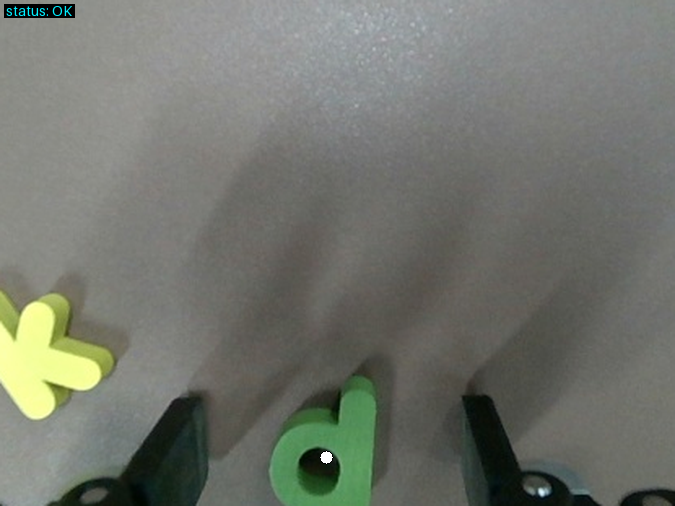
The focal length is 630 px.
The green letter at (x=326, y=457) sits 0.011 m from the gripper's fingertips.
